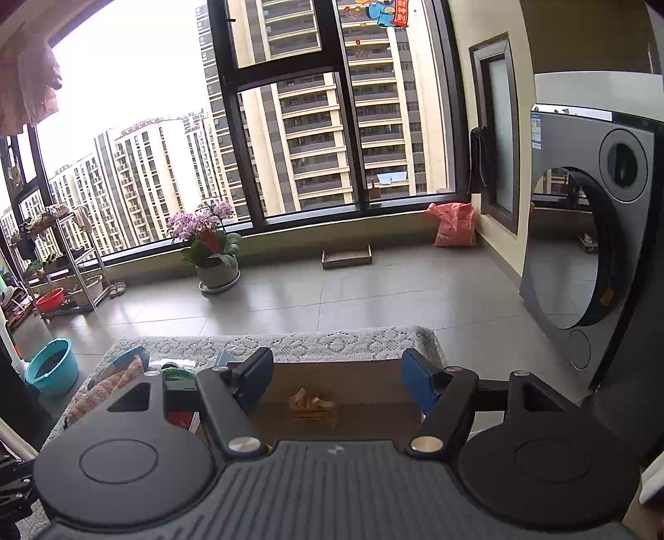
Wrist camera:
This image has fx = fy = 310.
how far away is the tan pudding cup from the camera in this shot The camera can't see the tan pudding cup from here.
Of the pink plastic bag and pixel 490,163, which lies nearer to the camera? pixel 490,163
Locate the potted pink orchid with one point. 210,241
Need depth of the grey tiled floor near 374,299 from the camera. approximately 146 centimeters
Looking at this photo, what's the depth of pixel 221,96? approximately 157 centimeters
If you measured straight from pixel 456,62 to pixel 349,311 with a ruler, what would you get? approximately 157 centimeters
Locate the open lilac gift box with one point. The camera can't see the open lilac gift box from here.
